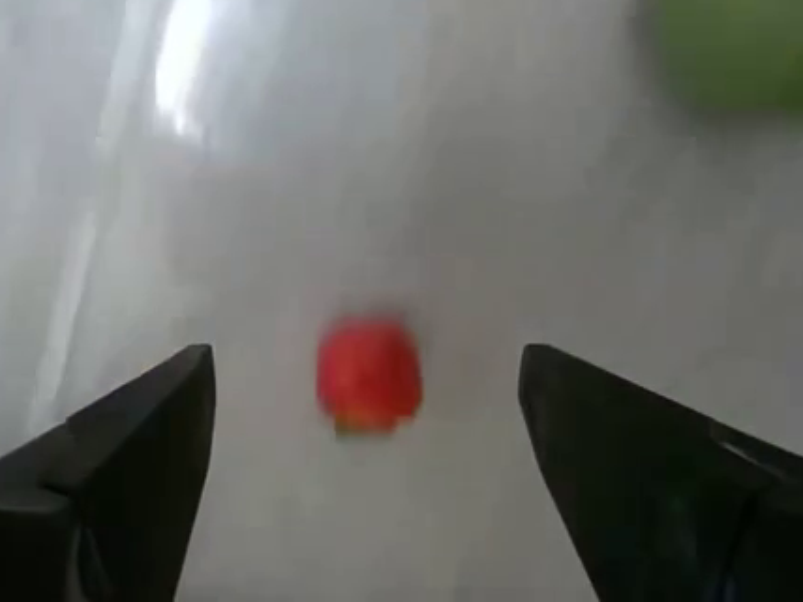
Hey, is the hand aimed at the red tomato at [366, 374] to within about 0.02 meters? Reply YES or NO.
NO

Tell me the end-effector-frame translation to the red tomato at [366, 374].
right 0.006 meters, down 0.038 meters and forward 0.067 meters

